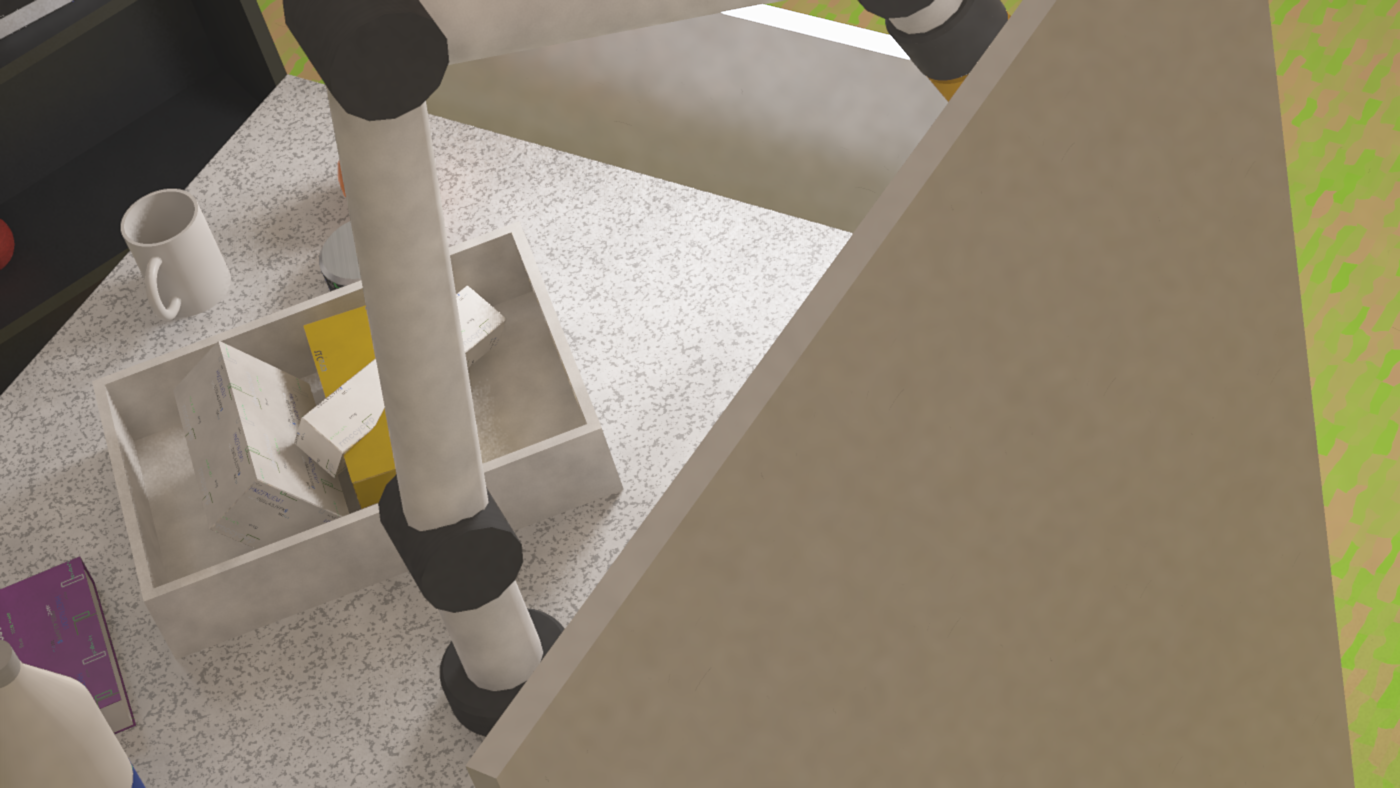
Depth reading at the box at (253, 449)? Approx. 2.5 m.
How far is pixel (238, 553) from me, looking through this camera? Approx. 2.6 m.
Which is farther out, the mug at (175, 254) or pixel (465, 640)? The mug at (175, 254).
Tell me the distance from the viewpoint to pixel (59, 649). Approx. 2.5 m.
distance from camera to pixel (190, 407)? Approx. 2.6 m.
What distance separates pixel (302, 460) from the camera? Approx. 2.5 m.
